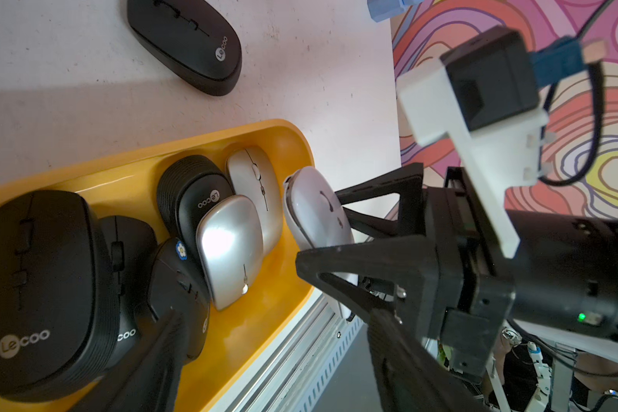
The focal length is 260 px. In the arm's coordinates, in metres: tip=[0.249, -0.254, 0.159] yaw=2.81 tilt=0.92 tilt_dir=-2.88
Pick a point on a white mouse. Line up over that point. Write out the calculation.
White mouse: at (249, 168)
Where the gripper would land: (157, 263)
Error right in the picture ≈ 0.095 m
Error up in the picture ≈ 0.058 m
Picture right, in the arm's axes = (cos(yaw), sin(yaw)) = (cos(2.81), sin(2.81)) = (-0.946, 0.326)
Picture up, in the arm's axes = (-sin(yaw), cos(yaw)) = (-0.326, -0.946)
Move = error right × picture right + error up × picture up = 0.095 × (-0.946, 0.326) + 0.058 × (-0.326, -0.946) = (-0.109, -0.024) m
Target = tip + move = (0.249, -0.254) + (-0.109, -0.024) = (0.140, -0.278) m
Length of the move = √((-0.109)² + (-0.024)²) = 0.112 m
Lined up to begin with (within 0.02 m)? 0.112 ≥ 0.02, so no
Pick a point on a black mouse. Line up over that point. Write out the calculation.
Black mouse: at (179, 28)
Where the gripper would land: (157, 263)
Error right in the picture ≈ 0.023 m
Error up in the picture ≈ 0.153 m
Picture right, in the arm's axes = (cos(yaw), sin(yaw)) = (cos(2.81), sin(2.81)) = (-0.946, 0.326)
Picture up, in the arm's axes = (-sin(yaw), cos(yaw)) = (-0.326, -0.946)
Move = error right × picture right + error up × picture up = 0.023 × (-0.946, 0.326) + 0.153 × (-0.326, -0.946) = (-0.072, -0.137) m
Target = tip + move = (0.249, -0.254) + (-0.072, -0.137) = (0.177, -0.391) m
Length of the move = √((-0.072)² + (-0.137)²) = 0.155 m
Lined up to begin with (within 0.02 m)? 0.155 ≥ 0.02, so no
